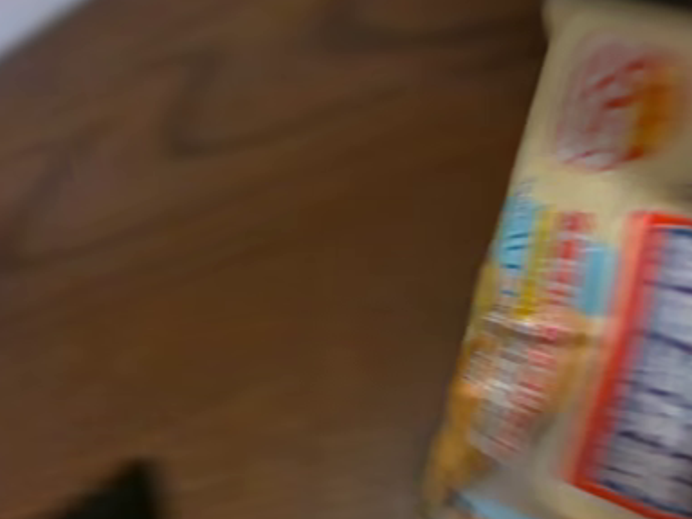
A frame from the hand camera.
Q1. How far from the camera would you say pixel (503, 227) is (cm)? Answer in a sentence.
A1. Pixel (503, 227) appears at a camera distance of 21.4 centimeters.

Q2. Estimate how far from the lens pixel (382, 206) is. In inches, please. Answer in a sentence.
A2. From the lens, pixel (382, 206) is about 9.5 inches away.

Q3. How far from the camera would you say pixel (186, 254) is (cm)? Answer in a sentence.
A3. Measured from the camera, pixel (186, 254) is 28.7 centimeters away.

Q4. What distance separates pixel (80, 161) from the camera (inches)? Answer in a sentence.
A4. Pixel (80, 161) sits 12.5 inches from the camera.

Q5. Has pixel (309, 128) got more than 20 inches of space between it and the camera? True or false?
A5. false

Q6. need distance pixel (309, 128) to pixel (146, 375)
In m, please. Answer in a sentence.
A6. Pixel (309, 128) and pixel (146, 375) are 0.147 meters apart.

